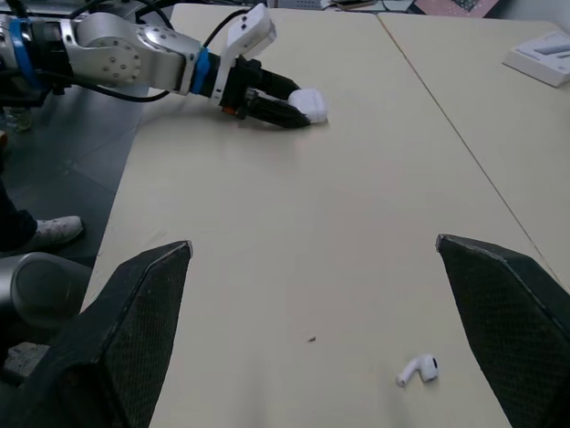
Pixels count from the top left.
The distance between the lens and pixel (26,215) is 1.016 m.
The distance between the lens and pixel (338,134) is 0.429 m.
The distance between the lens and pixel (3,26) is 0.300 m.
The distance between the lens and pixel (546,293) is 0.066 m.
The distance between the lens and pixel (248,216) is 0.329 m.
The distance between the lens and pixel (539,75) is 0.578 m.
